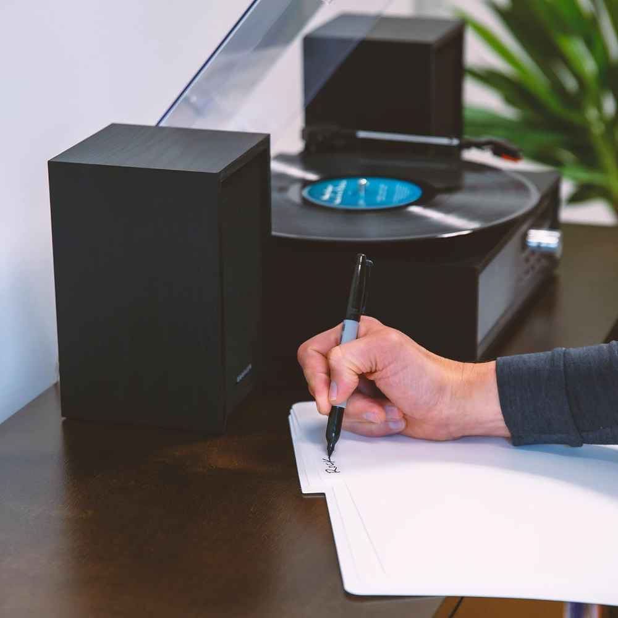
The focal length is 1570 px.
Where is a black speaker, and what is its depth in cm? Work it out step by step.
Location: (159, 272)
Edges: (152, 423), (167, 129)
Size in pixels = sqrt((167 - 152)^2 + (423 - 129)^2) = 294 px
Physical size: about 24.5 cm
Distance = focal length * physical size / size in pixels = 1570 * 24.5 / 294 = 130.8 cm
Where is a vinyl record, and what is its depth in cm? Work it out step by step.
Location: (398, 175)
Edges: (274, 197), (539, 197)
Size in pixels = 539 - 274 = 265 px
Physical size: about 25.9 cm
Distance = focal length * physical size / size in pixels = 1570 * 25.9 / 265 = 153.4 cm
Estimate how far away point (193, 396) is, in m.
1.32
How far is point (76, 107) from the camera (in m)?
1.48
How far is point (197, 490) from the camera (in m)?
1.24
